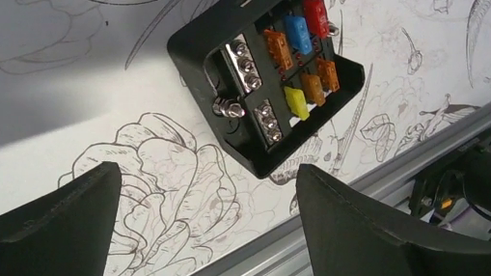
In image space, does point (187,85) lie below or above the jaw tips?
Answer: Point (187,85) appears above the jaw tips in the photo.
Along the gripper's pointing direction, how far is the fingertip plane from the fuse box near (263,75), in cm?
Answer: Around 5.2cm to go.
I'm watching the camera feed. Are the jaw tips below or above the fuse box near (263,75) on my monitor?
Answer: In the photo, the jaw tips are below the fuse box near (263,75).
